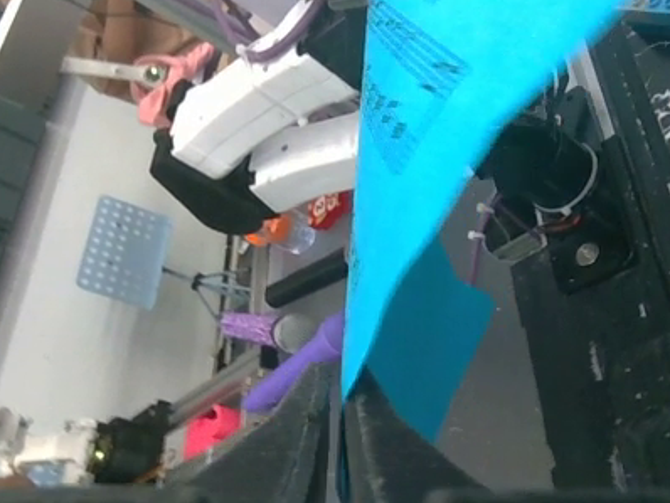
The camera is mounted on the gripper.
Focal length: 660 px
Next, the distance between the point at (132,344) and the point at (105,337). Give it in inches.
4.0 inches
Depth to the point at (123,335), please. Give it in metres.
2.416 metres
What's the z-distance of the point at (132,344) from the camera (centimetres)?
242.1 centimetres
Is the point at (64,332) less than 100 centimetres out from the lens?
nope
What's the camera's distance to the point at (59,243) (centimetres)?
242.6 centimetres
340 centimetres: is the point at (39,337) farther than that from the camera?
nope
